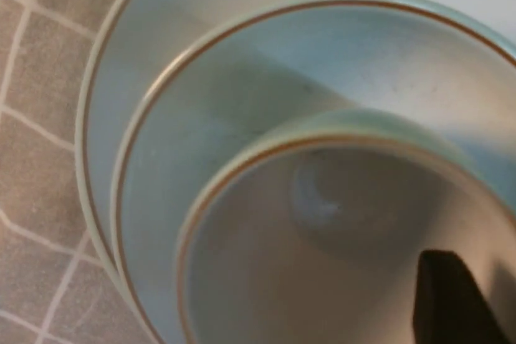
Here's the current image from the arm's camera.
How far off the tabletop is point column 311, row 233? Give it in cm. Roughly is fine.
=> 2 cm
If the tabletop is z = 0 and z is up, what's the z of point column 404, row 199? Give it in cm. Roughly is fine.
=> 2 cm
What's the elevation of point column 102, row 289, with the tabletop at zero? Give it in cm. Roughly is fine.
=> 0 cm
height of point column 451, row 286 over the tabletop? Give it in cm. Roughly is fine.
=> 10 cm
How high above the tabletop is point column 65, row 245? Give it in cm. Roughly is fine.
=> 0 cm
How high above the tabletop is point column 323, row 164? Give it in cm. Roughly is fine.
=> 2 cm
